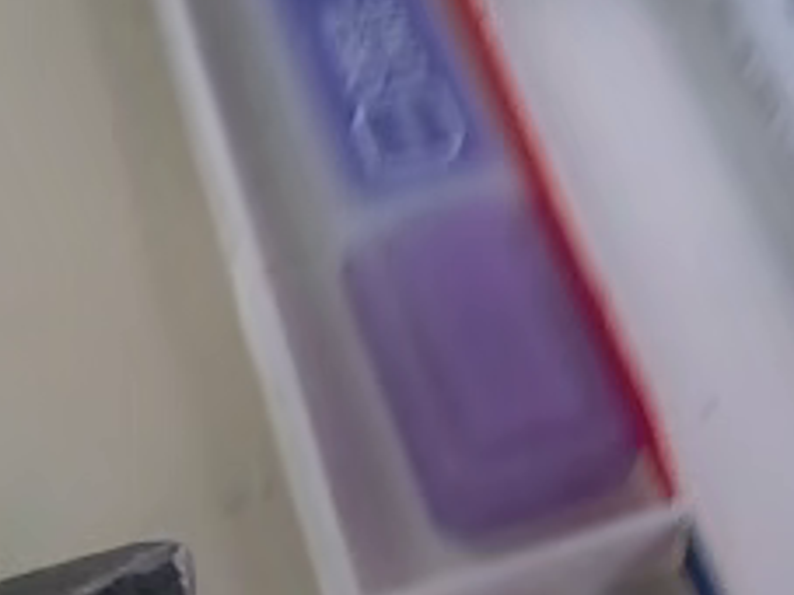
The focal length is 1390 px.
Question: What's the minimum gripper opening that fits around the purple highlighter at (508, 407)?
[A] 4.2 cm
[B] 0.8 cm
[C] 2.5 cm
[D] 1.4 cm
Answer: C

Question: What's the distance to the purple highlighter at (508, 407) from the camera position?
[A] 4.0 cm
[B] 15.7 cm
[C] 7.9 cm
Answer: B

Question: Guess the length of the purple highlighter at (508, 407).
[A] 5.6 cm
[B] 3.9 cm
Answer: B

